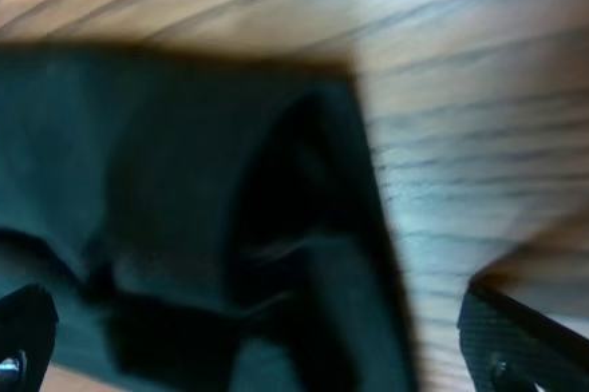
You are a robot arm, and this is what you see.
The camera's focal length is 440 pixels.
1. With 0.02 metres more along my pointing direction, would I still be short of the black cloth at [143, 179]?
yes
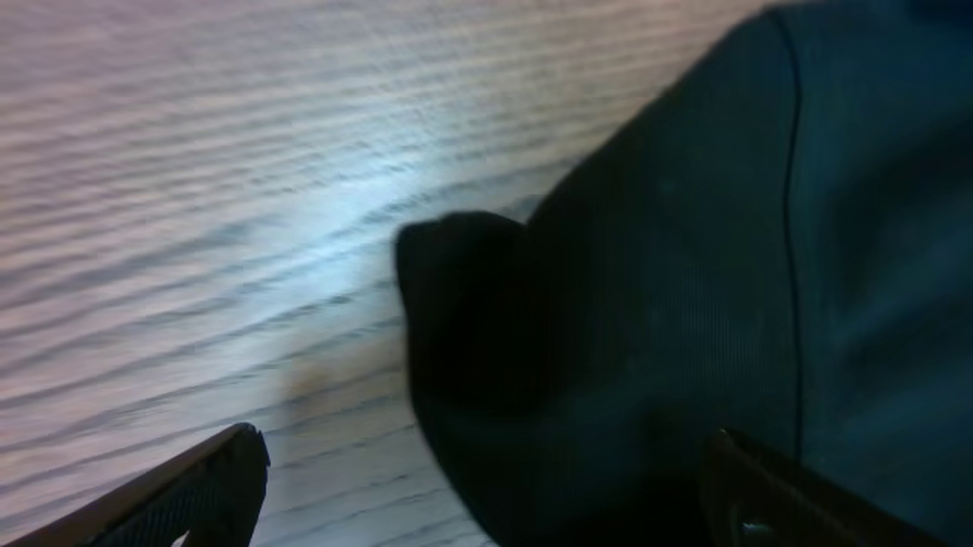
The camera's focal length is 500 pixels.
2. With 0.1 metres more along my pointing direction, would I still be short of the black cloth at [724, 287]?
no
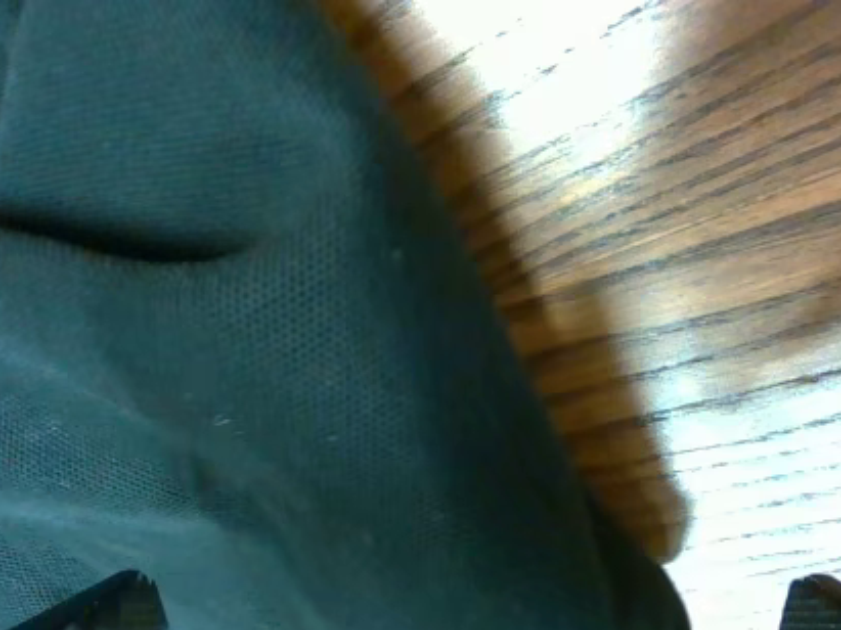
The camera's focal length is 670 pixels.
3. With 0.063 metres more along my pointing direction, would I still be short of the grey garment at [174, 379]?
no
